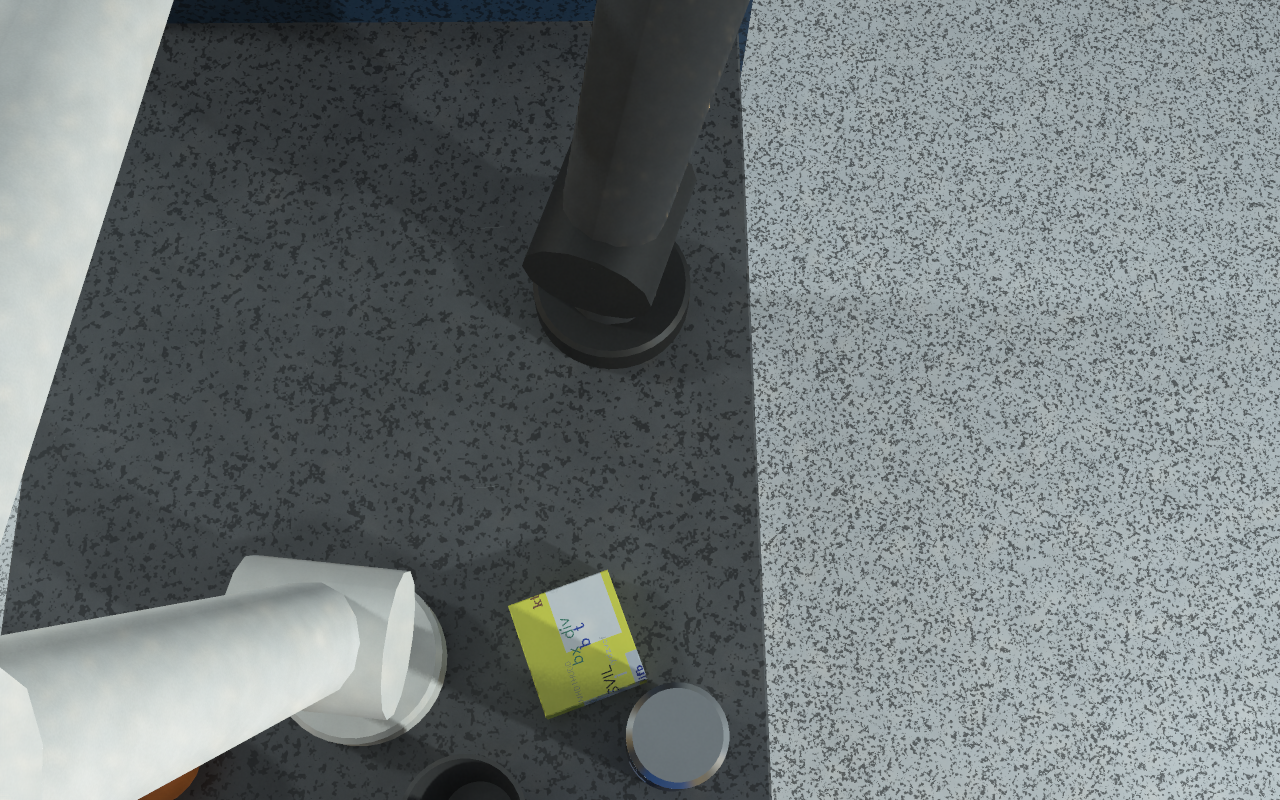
### Nearer to camera: point <778, 689>, or the box located at <577, 644>?
The box located at <577, 644>.

### Looking at this photo, is point <1145, 88> or the can located at <676, 736> farther from where the picture was taken?
Point <1145, 88>.

### Depth of point <348, 556> from the viewer? A rough figure will do.
Roughly 963 millimetres.

### Are the camera and point <302, 593> separated by more than 500 millimetres? Return a boolean.
True

### Is point <135, 152> out past 600 millimetres from the camera? Return a boolean.
True

### Depth reading at point <417, 674>? A rough figure will do.
Roughly 903 millimetres.

### Find the depth of point <443, 790>. A rough figure will do.
Roughly 882 millimetres.

